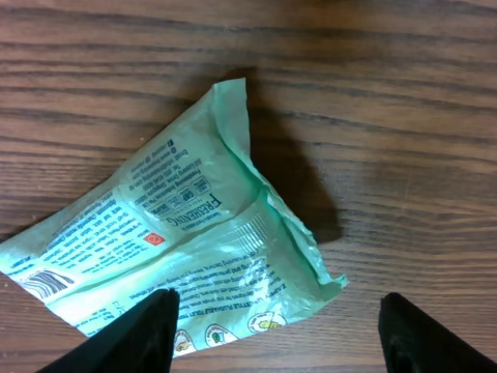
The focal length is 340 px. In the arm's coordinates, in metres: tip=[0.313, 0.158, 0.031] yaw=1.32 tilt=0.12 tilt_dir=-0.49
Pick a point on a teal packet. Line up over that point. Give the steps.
Teal packet: at (185, 226)
Going straight down, the gripper lands at: (282, 260)
Gap right in the image ≈ -0.032 m
Gap up in the image ≈ 0.010 m
Image right, in the arm's axes = (cos(yaw), sin(yaw)) = (cos(1.32), sin(1.32)) = (0.248, 0.969)
Image up, in the arm's axes = (-sin(yaw), cos(yaw)) = (-0.969, 0.248)
Move = gap right × image right + gap up × image up = -0.032 × (0.248, 0.969) + 0.010 × (-0.969, 0.248) = (-0.018, -0.029) m
Goal = tip + move = (0.313, 0.158) + (-0.018, -0.029) = (0.295, 0.129) m
Distance to move = √((-0.018)² + (-0.029)²) = 0.034 m
Lined up to begin with (within 0.02 m)? 0.034 ≥ 0.02, so no
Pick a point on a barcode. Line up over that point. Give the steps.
Barcode: at (46, 283)
Going straight down, the gripper lands at: (282, 260)
Gap right in the image ≈ -0.091 m
Gap up in the image ≈ -0.019 m
Image right, in the arm's axes = (cos(yaw), sin(yaw)) = (cos(1.32), sin(1.32)) = (0.248, 0.969)
Image up, in the arm's axes = (-sin(yaw), cos(yaw)) = (-0.969, 0.248)
Move = gap right × image right + gap up × image up = -0.091 × (0.248, 0.969) + (-0.019) × (-0.969, 0.248) = (-0.004, -0.093) m
Goal = tip + move = (0.313, 0.158) + (-0.004, -0.093) = (0.309, 0.065) m
Distance to move = √((-0.004)² + (-0.093)²) = 0.093 m
Lined up to begin with (within 0.02 m)? 0.093 ≥ 0.02, so no
